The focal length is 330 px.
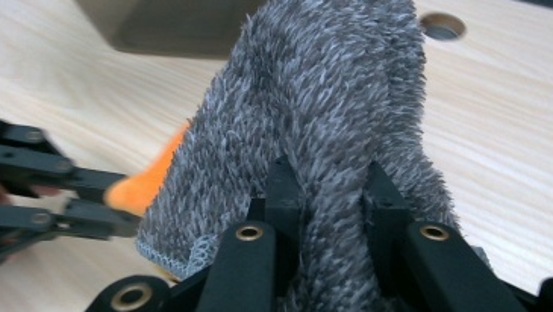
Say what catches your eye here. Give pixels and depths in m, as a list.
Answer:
- grey fuzzy cloth [329,91]: 0.089 m

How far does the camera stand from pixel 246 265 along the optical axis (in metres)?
0.061

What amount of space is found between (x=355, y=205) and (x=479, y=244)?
18.5cm

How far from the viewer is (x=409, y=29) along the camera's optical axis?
0.115m

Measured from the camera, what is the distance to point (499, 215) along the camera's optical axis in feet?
0.737

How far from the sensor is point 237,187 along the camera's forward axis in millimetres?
102

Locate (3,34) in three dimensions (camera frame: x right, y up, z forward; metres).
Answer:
(-0.316, 0.142, 0.399)

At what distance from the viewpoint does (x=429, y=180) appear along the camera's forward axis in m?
0.102

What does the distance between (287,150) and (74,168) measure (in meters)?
0.141

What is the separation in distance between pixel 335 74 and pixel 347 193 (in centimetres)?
3.3

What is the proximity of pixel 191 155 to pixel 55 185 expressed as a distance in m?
0.116

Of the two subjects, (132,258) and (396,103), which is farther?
(132,258)

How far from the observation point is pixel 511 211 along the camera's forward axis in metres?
0.226

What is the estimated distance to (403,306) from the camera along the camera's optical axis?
0.068m

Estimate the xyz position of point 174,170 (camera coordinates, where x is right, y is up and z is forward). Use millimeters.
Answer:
(-34, -5, 114)

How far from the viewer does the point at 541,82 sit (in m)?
0.290

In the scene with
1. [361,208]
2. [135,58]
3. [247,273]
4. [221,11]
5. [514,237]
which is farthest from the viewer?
[135,58]

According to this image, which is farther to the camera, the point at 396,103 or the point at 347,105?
the point at 396,103
